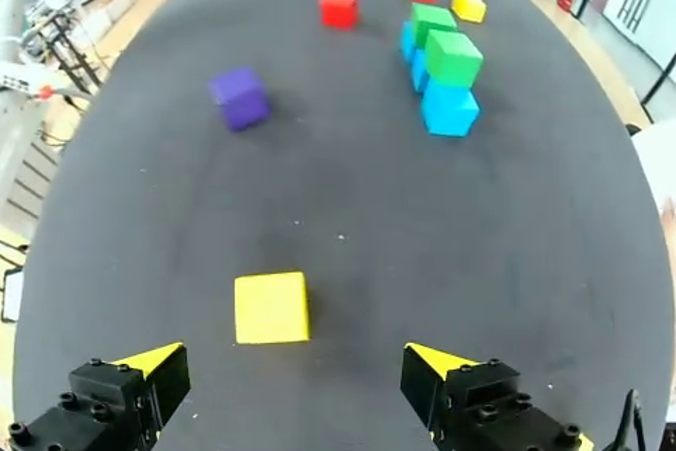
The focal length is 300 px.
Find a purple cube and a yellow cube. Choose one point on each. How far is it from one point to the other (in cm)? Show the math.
Purple cube: at (238, 92), depth ~ 17.4 cm
Yellow cube: at (270, 302), depth ~ 12.8 cm
Gap across the image ~ 12.9 cm
Depth gap = 17.4 - 12.8 = 4.6 cm
Total distance = sqrt(gap across the image**2 + depth gap**2) = sqrt(12.9**2 + 4.6**2) = 13.7 cm
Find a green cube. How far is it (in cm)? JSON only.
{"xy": [454, 61], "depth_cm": 14.5}
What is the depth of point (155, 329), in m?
0.16
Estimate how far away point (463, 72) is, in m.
0.15
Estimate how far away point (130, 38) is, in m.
1.61
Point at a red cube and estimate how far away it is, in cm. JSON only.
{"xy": [339, 7], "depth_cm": 21.8}
